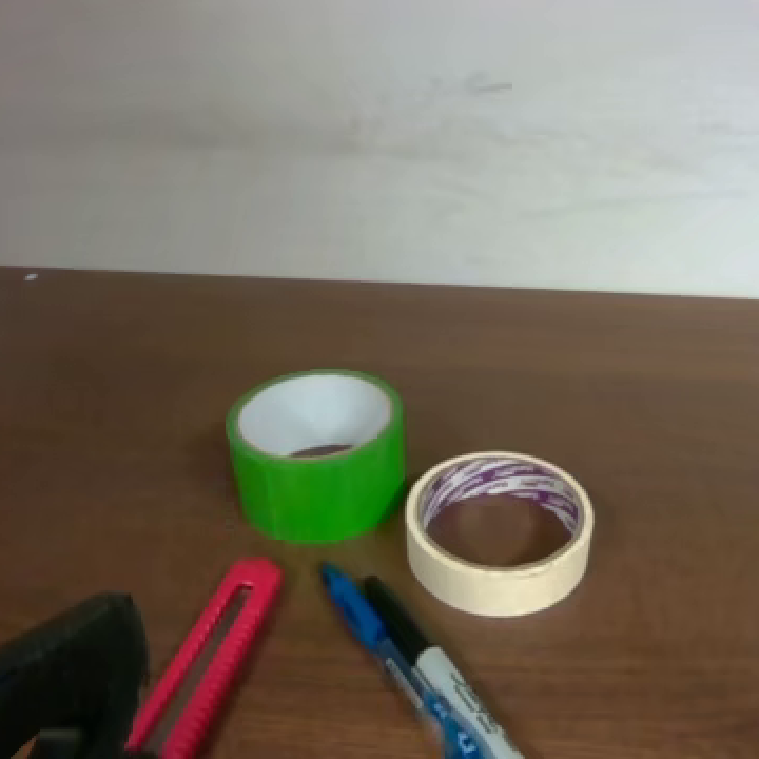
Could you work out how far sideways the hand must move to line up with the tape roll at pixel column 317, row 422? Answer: That's 9 cm left.
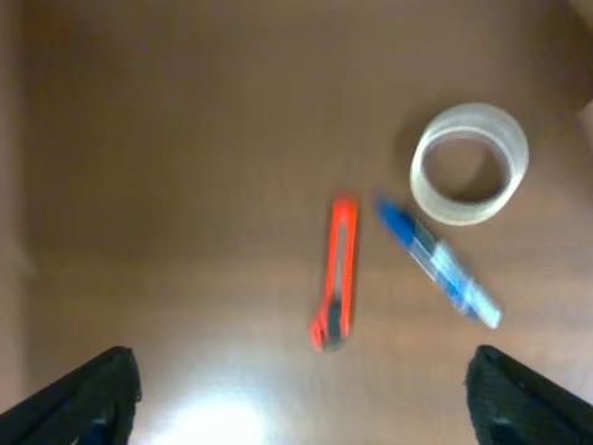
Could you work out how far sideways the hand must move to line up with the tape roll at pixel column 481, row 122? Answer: That's 16 cm right.
